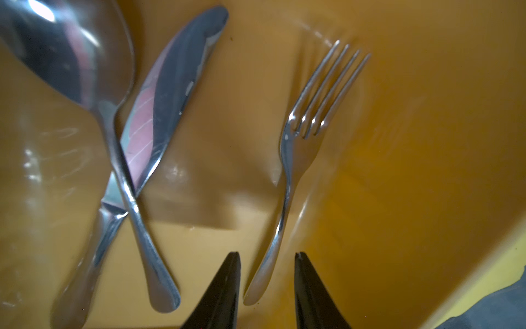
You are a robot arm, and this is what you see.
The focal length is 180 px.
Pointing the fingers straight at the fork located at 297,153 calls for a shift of 18 mm to the right and 47 mm up.
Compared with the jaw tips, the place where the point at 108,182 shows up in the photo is higher.
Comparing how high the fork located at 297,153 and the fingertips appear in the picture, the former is higher.
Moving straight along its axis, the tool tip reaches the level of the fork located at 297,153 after 25 mm.
